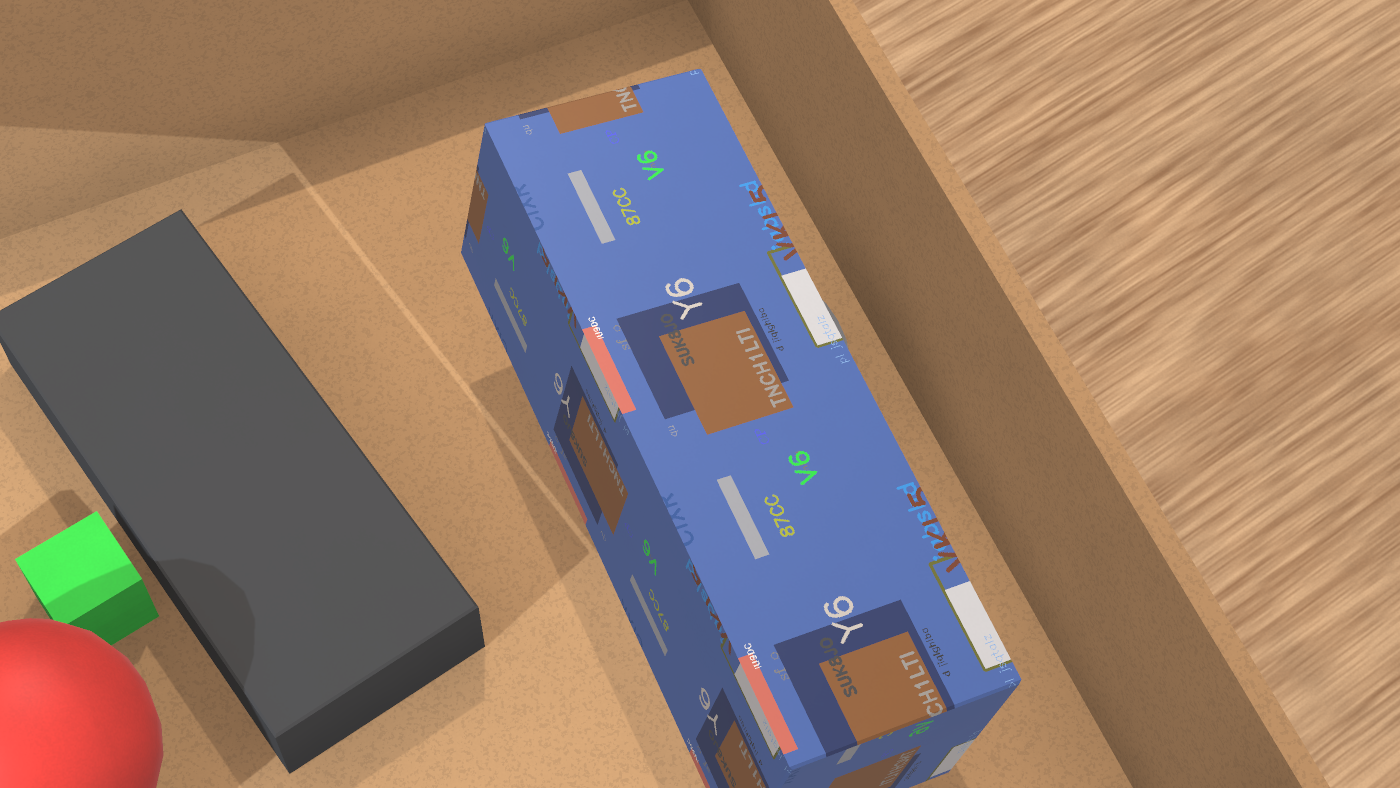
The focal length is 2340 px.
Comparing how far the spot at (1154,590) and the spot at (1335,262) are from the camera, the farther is the spot at (1335,262).
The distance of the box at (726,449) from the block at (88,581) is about 20.9 centimetres.
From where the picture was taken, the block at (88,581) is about 71.6 centimetres away.
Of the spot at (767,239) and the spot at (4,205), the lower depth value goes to the spot at (767,239).
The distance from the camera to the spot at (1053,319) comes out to 80.3 centimetres.
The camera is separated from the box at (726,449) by 65.0 centimetres.
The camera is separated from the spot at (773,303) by 67.6 centimetres.
